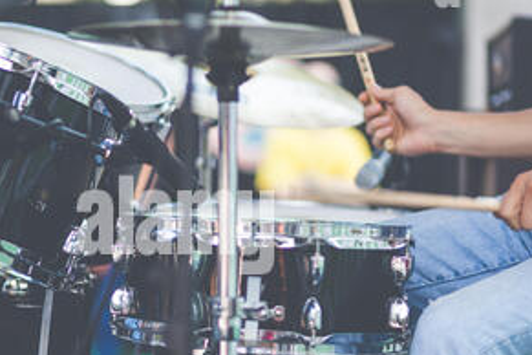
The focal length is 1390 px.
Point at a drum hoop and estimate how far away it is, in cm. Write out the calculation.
Location: (267, 343)
Opposite edges: (114, 332), (406, 350)
Apparent span = sqrt((406 - 114)^2 + (350 - 332)^2) = 293 px
Real span: about 38.0 cm
Distance from the camera = focal length * real span / apparent span = 1390 * 38.0 / 293 = 180.3 cm
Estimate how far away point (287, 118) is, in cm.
236.4
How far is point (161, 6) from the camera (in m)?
1.584
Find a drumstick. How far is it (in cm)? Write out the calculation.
Location: (386, 198)
Opposite edges: (284, 191), (500, 205)
Apparent span = sqrt((500 - 284)^2 + (205 - 191)^2) = 216 px
Real span: about 23.9 cm
Distance from the camera = focal length * real span / apparent span = 1390 * 23.9 / 216 = 153.8 cm
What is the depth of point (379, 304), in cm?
184.3
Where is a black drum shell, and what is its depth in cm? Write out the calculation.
Location: (284, 284)
Opposite edges: (127, 284), (401, 291)
Apparent span = sqrt((401 - 127)^2 + (291 - 284)^2) = 274 px
Real span: about 36.1 cm
Distance from the camera = focal length * real span / apparent span = 1390 * 36.1 / 274 = 183.1 cm
